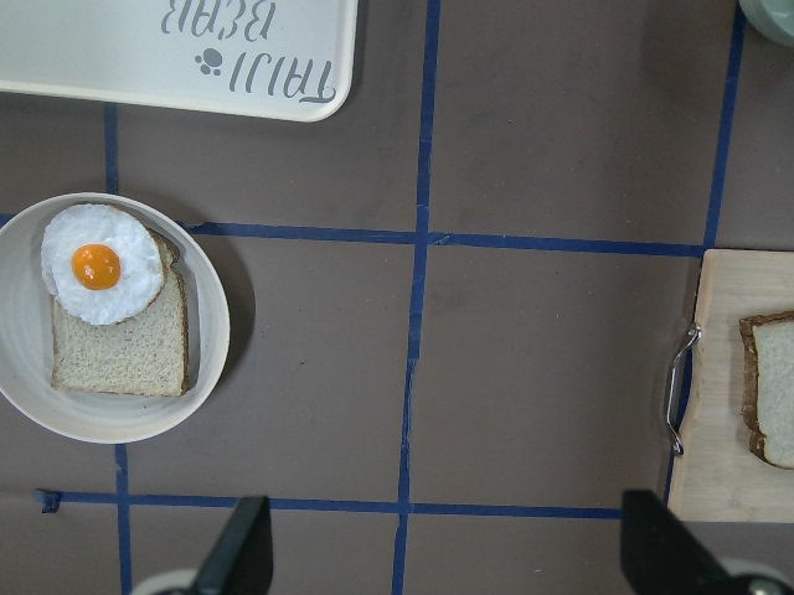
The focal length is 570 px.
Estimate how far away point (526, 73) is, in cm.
44.5
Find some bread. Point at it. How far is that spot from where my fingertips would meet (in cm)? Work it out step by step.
Where the fingertips would meet: at (443, 509), depth ≈ 16.0 cm
Bread: at (767, 335), depth ≈ 46.2 cm
Ahead = object depth - fingertip depth = 46.2 - 16.0 = 30.2 cm
Right of the fingertips ≈ 28.3 cm
Down from the fingertips ≈ -2.6 cm
Straight-line distance = √(ahead² + right² + down²) = √(30.2² + 28.3² + (-2.6)²) = 41.5 cm
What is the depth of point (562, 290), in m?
0.477
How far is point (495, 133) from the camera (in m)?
0.452
